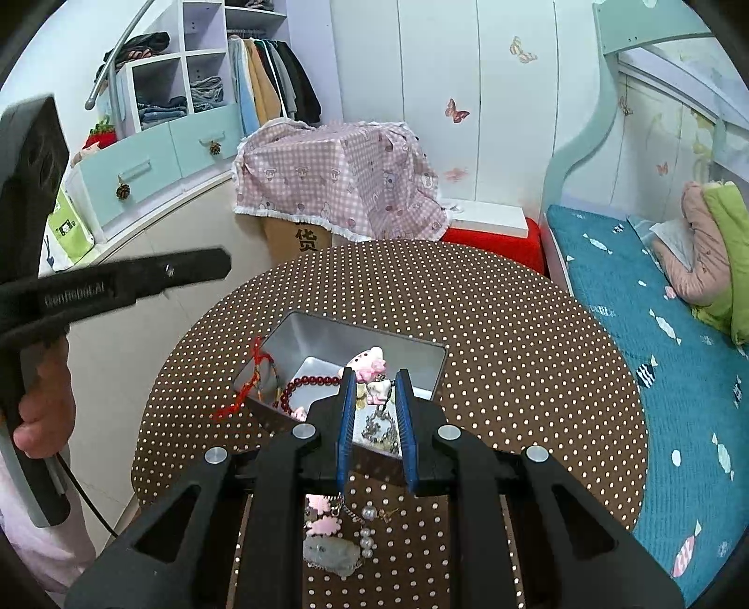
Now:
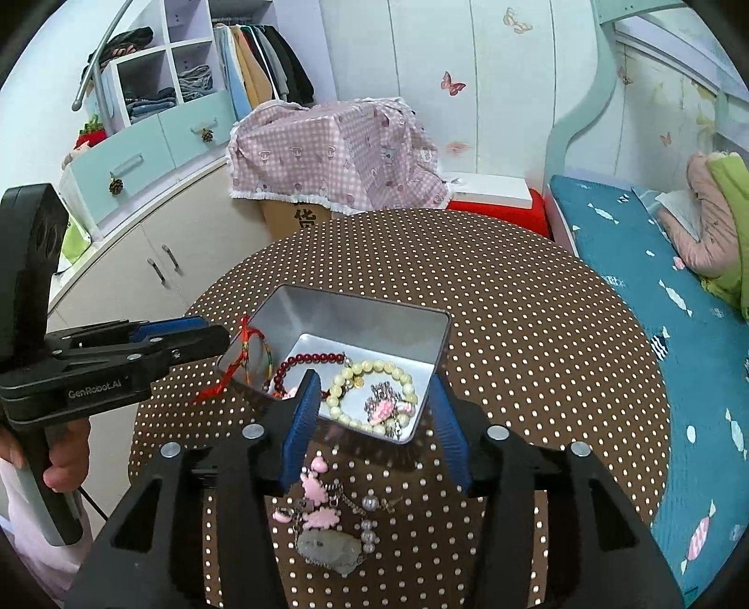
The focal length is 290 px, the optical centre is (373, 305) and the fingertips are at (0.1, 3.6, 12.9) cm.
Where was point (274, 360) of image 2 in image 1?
[281, 382]
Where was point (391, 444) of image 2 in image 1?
[389, 460]
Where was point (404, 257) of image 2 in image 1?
[405, 288]
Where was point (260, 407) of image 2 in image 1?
[267, 423]
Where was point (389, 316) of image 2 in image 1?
[389, 345]
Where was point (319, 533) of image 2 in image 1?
[322, 539]
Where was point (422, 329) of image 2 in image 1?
[420, 359]
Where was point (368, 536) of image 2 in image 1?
[366, 543]
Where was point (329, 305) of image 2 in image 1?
[333, 333]
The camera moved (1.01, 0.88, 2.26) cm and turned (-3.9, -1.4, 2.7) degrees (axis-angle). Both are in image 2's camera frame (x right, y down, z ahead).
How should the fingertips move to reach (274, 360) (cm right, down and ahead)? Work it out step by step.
Same point in image 1: (281, 382)
Lens distortion: small
Without the rotation = (281, 382) rotated by (3.9, 1.4, -2.7) degrees = (293, 365)
Shift in x = 293 - 274 = 19 px
Pixels from centre = 293 - 373 = -80 px
Depth = (focal length · move right - pixels from centre · move ahead) / shift = (290 · 1.01 - (-80) · 2.26) / 19 = (292.9 - (-180.8)) / 19 = 473.7 / 19 = 24.9 cm
Right of the camera ≈ -9.1 cm
Down from the camera ≈ 5.1 cm
Offset = (right, down, depth) - fingertips = (-9.1, 5.1, 24.9) - (0.1, 3.6, 12.9) = (-9.2, 1.5, 12.0) cm
Between the fingers? no
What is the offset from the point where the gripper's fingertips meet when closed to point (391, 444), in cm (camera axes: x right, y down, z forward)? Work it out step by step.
Same point in image 1: (389, 460)
Lens distortion: too large to triangulate
Depth by eye ≈ 13.2 cm
Right of the camera ≈ 0.9 cm
Down from the camera ≈ 6.9 cm
Offset = (right, down, depth) - fingertips = (0.9, 6.9, 13.2) - (0.1, 3.6, 12.9) = (0.8, 3.3, 0.3) cm
Between the fingers? no
